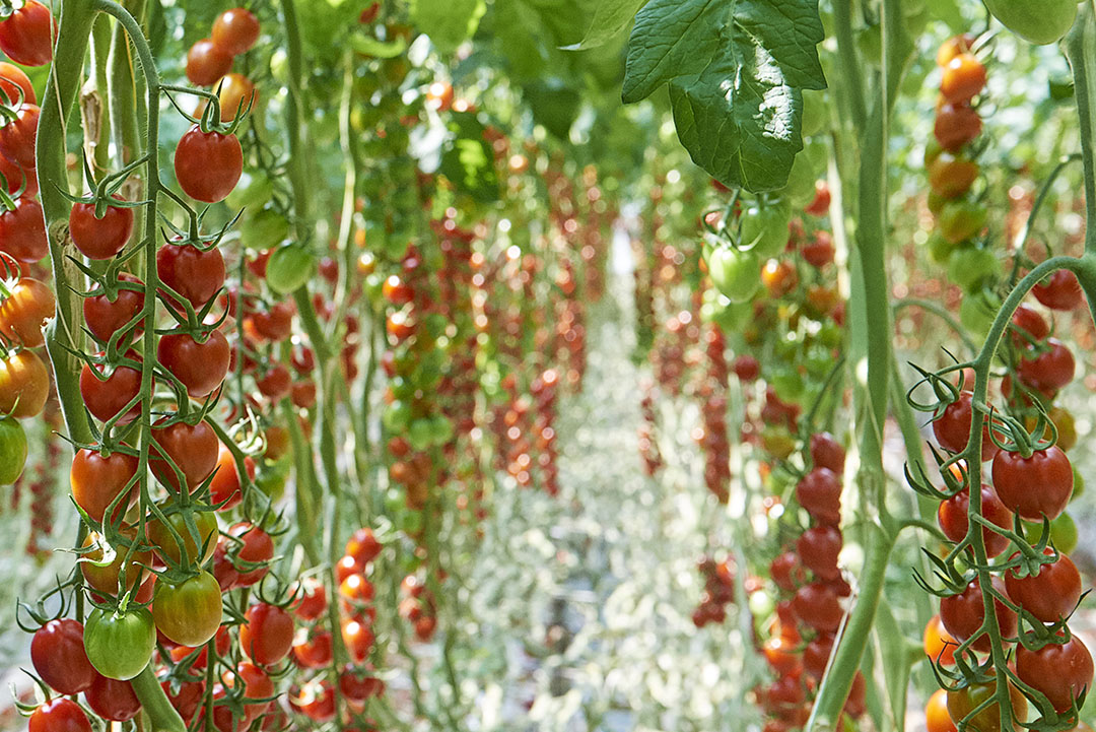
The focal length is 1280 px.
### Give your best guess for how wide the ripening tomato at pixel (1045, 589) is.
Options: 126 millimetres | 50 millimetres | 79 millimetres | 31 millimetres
31 millimetres

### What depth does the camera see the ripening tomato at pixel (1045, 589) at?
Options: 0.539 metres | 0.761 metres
0.539 metres

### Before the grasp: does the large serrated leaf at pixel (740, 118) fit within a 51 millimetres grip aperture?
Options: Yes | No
No

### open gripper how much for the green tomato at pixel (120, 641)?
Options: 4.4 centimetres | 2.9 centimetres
2.9 centimetres

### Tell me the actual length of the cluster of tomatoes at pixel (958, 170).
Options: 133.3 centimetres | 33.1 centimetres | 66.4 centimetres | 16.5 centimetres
16.5 centimetres

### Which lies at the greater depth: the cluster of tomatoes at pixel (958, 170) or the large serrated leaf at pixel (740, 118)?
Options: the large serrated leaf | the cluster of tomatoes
the cluster of tomatoes

